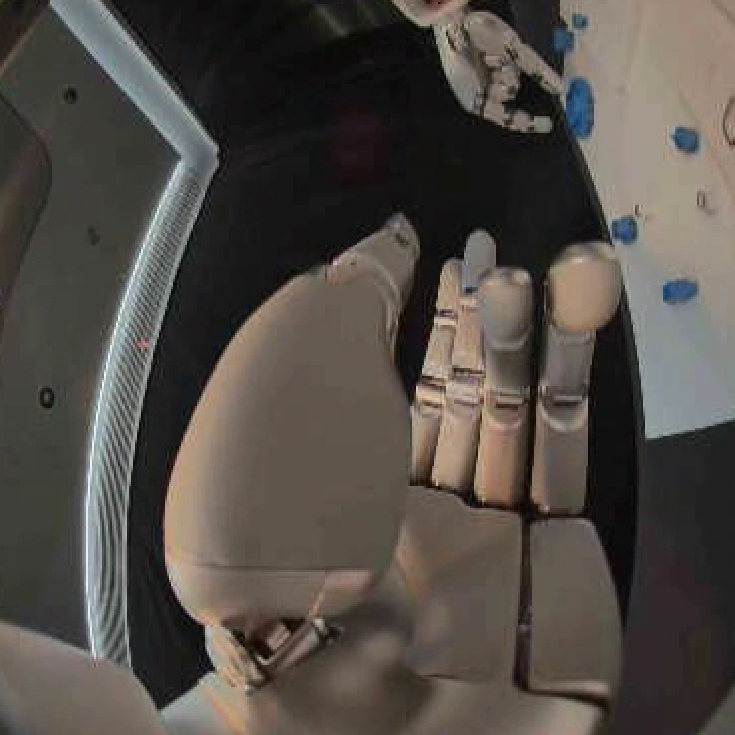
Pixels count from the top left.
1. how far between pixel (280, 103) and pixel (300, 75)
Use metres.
Just about 0.203 m.
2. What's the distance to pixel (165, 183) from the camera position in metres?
1.116 m, roughly.
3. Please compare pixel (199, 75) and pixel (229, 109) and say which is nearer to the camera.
Pixel (199, 75), I think.
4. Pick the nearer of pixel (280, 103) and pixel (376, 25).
Pixel (376, 25).
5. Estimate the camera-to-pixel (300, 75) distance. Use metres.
It's about 1.115 m away.
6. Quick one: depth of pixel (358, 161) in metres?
Estimated at 0.907 m.
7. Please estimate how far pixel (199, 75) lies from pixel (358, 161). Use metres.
Best guess: 1.253 m.
